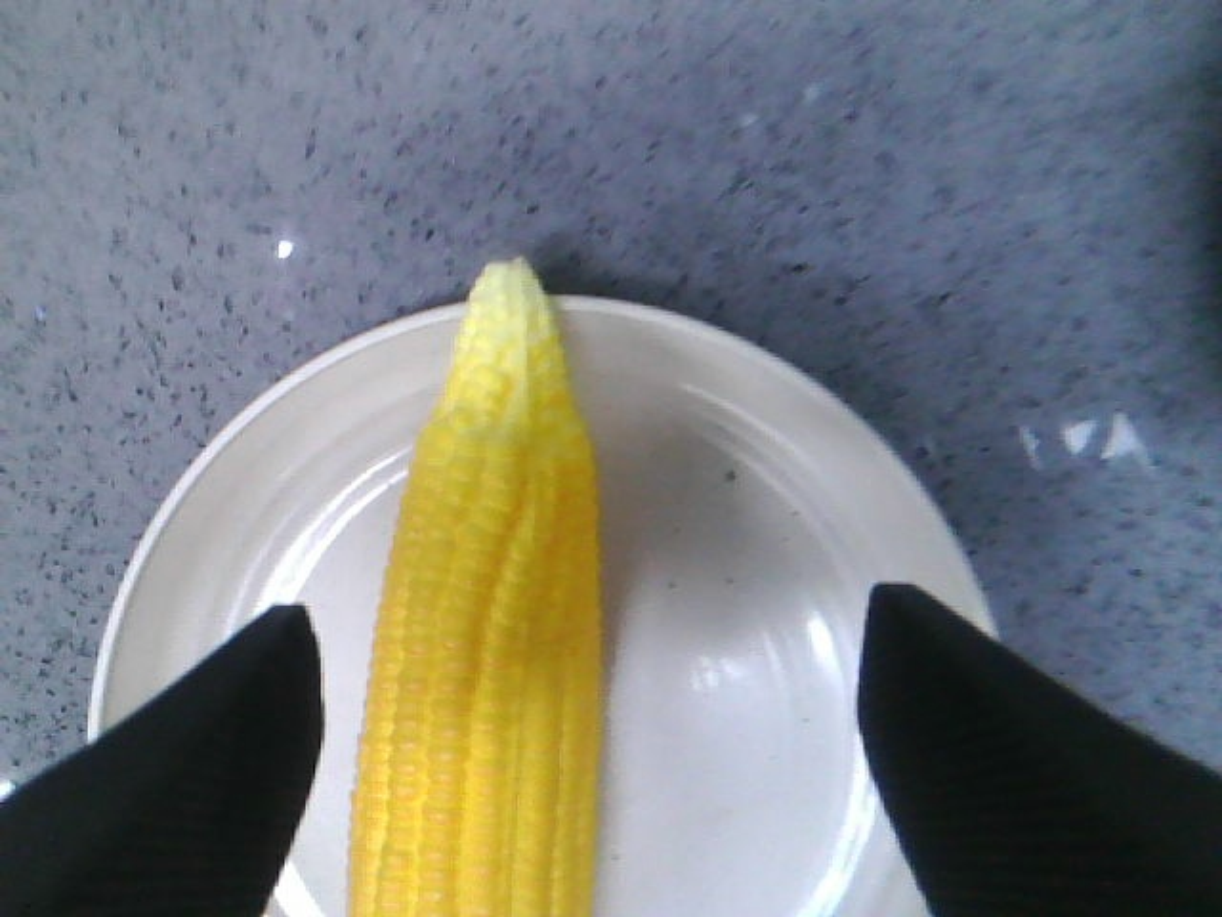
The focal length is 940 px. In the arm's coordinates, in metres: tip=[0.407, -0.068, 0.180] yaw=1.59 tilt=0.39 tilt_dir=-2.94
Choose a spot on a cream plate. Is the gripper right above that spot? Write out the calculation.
Cream plate: at (757, 507)
Where the gripper would land: (617, 551)
Error right in the image ≈ 0.031 m
Error up in the image ≈ 0.011 m
Image right, in the arm's axes = (cos(yaw), sin(yaw)) = (cos(1.59), sin(1.59)) = (-0.019, 1.000)
Image up, in the arm's axes = (-sin(yaw), cos(yaw)) = (-1.000, -0.019)
Move = error right · image right + error up · image up = 0.031 · (-0.019, 1.000) + 0.011 · (-1.000, -0.019) = (-0.012, 0.031) m
Target = tip + move = (0.407, -0.068) + (-0.012, 0.031) = (0.395, -0.037) m
Distance to move = √((-0.012)² + 0.031²) = 0.033 m
Lined up (within 0.02 m)? 0.033 ≥ 0.02, so no
